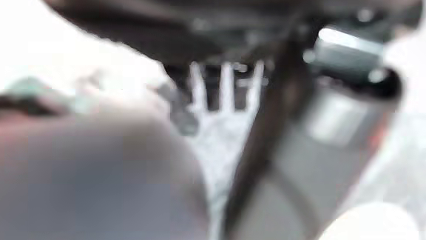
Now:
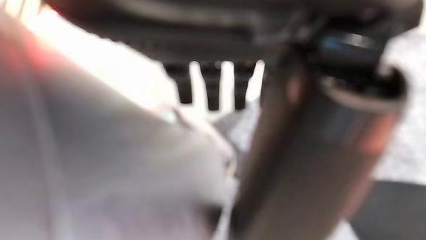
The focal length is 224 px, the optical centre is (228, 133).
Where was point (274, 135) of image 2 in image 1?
on the gripper
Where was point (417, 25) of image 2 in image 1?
on the gripper
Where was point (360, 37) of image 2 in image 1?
moved
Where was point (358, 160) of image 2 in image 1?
on the gripper
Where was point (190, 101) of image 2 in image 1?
on the gripper
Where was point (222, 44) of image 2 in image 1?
on the gripper
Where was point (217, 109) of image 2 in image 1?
on the gripper
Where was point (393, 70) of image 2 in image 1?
on the gripper
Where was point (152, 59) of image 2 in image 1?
on the gripper
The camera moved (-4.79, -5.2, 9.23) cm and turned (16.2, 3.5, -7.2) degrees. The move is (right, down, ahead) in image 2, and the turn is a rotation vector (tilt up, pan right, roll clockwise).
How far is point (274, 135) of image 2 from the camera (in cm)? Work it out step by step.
In image 1: it moves with the camera, so can't triangulate
Depth by eye ≈ 5.9 cm
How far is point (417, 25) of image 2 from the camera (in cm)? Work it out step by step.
In image 1: it moves with the camera, so can't triangulate
Depth by eye ≈ 5.0 cm
